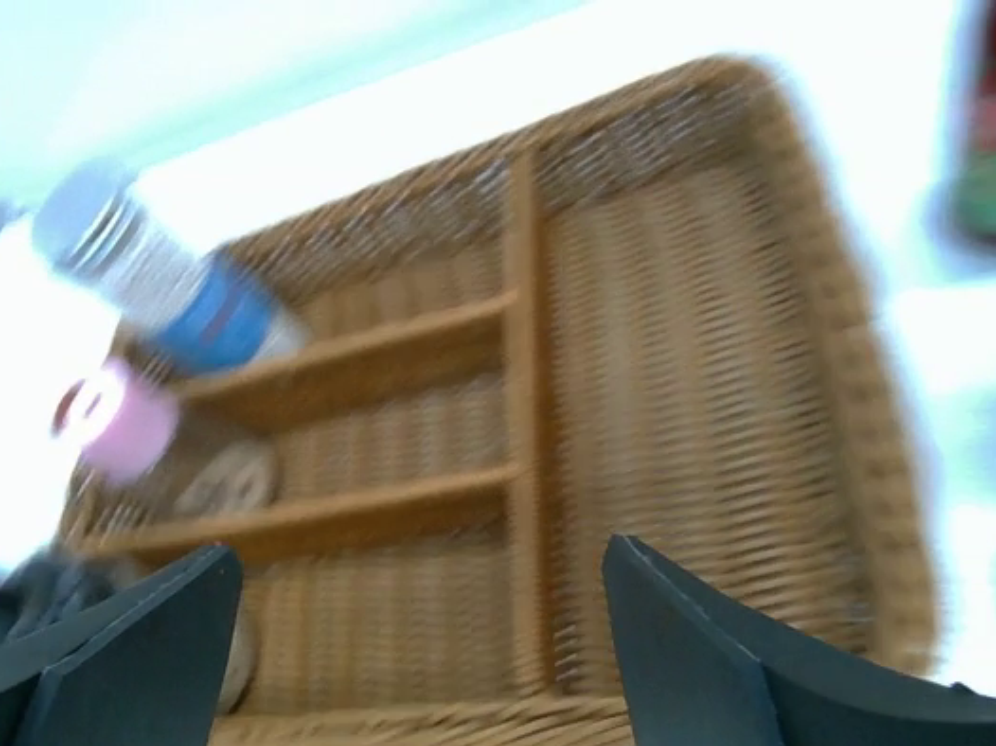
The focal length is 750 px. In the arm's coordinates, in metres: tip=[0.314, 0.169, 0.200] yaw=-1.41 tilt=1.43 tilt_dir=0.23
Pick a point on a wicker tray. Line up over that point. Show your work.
Wicker tray: pixel (589, 330)
Going straight down, the gripper lands at: (601, 687)
Offset right in the picture ≈ 0.002 m
Offset up in the picture ≈ 0.182 m
Picture right, in the arm's axes = (cos(yaw), sin(yaw)) = (cos(-1.41), sin(-1.41)) = (0.160, -0.987)
Picture up, in the arm's axes = (-sin(yaw), cos(yaw)) = (0.987, 0.160)
Move = offset right · picture right + offset up · picture up = 0.002 · (0.160, -0.987) + 0.182 · (0.987, 0.160) = (0.180, 0.027) m
Target = tip + move = (0.314, 0.169) + (0.180, 0.027) = (0.494, 0.196) m
Distance to move = √(0.180² + 0.027²) = 0.182 m
Already lined up (within 0.02 m)? 0.182 ≥ 0.02, so no
